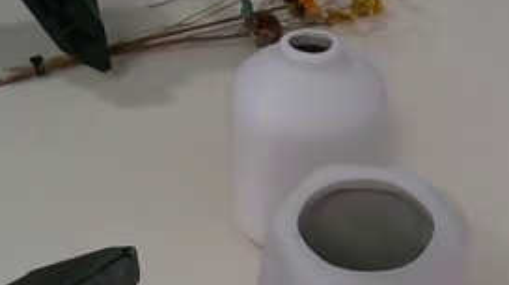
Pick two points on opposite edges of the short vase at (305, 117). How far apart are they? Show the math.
True size ≈ 7.7 cm
Endpoints: (232, 165), (378, 71)
Apparent size = sqrt((378 - 232)^2 + (165 - 71)^2) = 174 px
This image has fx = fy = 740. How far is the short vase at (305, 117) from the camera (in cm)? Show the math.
Distance = focal length * true size / apparent size = 740 * 7.7 / 174 = 32.7 cm
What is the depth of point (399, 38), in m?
0.503
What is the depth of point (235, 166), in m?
0.338
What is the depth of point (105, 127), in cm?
41.0
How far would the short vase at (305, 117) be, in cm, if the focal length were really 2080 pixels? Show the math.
Distance = focal length * true size / apparent size = 2080 * 7.7 / 174 = 92.0 cm
